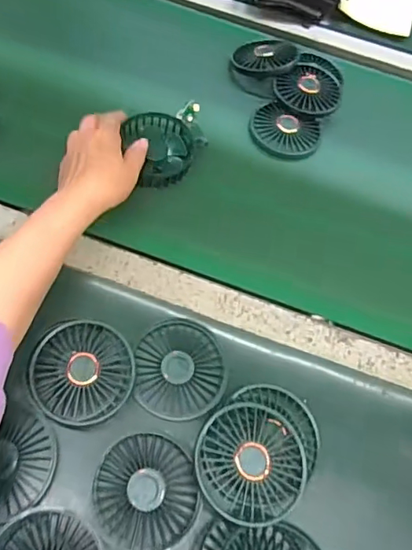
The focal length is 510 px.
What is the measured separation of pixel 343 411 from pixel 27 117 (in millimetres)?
469

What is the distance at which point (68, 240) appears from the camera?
43.0 centimetres

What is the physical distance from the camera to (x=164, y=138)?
22.60 inches

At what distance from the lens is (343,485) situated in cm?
45.2

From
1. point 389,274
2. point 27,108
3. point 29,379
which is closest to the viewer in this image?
point 29,379

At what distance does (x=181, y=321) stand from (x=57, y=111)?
0.32 metres

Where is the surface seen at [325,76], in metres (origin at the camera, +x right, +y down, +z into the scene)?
(0.150, -0.251, 0.642)

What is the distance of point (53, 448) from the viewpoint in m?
0.43

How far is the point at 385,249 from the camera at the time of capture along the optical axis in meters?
0.73

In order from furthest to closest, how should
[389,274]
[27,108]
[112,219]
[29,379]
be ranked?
[389,274] > [112,219] > [27,108] > [29,379]

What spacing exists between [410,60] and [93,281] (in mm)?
540

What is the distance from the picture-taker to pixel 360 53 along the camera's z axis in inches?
27.41

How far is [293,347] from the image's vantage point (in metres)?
0.50

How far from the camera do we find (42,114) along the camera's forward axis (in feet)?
1.98

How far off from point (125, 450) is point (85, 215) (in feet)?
0.66

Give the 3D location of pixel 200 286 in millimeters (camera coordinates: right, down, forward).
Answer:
(-6, 10, 513)

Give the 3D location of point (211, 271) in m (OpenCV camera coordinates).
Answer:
(0.007, -0.007, 0.744)

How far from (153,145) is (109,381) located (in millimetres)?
267

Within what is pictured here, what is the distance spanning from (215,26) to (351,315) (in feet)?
1.44

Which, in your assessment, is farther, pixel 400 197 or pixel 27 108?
pixel 400 197

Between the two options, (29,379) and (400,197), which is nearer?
(29,379)

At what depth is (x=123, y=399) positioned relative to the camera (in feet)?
1.47

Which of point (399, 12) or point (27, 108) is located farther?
point (399, 12)
